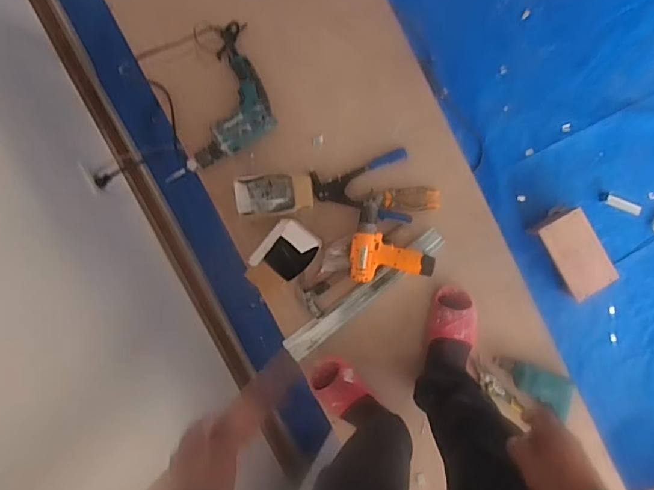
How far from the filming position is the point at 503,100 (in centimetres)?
167.8

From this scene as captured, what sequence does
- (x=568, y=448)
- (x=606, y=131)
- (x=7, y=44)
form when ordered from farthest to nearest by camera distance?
(x=606, y=131), (x=7, y=44), (x=568, y=448)

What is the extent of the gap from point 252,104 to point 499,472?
87.4 cm

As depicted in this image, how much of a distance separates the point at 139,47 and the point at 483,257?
3.073 ft

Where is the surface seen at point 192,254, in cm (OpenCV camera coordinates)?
(-48.2, 3.5, 182.6)

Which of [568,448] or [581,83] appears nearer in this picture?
[568,448]

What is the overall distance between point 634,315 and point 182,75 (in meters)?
1.686

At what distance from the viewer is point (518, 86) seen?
1.663m

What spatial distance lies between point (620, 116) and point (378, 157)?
108.6 cm

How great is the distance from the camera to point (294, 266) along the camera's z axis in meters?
1.129

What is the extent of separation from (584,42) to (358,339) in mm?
1327

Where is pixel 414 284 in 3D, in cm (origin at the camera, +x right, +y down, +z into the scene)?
(21.6, 9.7, 115.2)

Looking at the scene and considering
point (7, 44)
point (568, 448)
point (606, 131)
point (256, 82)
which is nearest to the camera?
point (568, 448)

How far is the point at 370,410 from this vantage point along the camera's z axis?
1.112 metres

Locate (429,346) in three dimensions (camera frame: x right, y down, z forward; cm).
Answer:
(24.7, 24.3, 112.9)

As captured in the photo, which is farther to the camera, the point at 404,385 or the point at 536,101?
the point at 536,101

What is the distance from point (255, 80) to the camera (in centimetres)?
111.8

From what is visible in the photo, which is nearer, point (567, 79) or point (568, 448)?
point (568, 448)

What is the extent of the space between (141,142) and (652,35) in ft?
6.101

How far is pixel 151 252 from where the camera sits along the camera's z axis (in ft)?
5.292

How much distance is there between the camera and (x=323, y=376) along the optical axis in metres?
1.103

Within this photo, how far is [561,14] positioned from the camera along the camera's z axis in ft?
5.196

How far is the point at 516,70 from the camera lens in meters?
1.650
